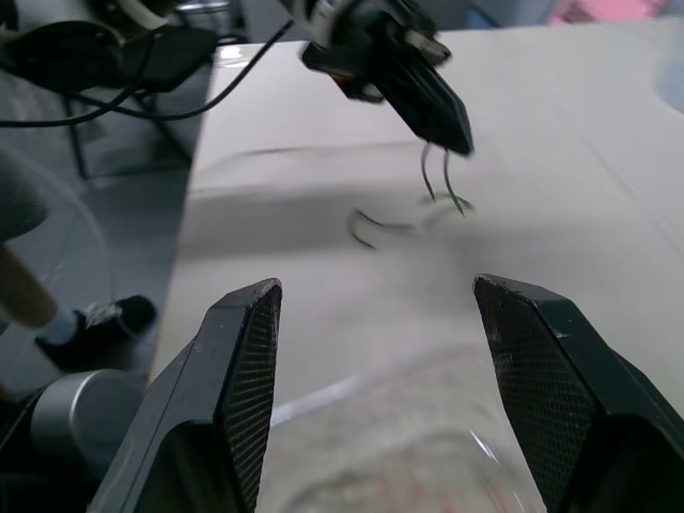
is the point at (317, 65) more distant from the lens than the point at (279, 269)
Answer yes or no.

no

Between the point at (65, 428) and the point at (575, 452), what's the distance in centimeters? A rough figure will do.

41 cm

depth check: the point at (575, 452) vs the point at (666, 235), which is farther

the point at (666, 235)

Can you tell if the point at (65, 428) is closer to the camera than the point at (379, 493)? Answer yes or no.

no

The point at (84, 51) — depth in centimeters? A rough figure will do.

26 cm

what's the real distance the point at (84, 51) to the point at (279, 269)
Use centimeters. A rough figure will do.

19 cm

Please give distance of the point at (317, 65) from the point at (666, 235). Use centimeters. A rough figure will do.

29 cm

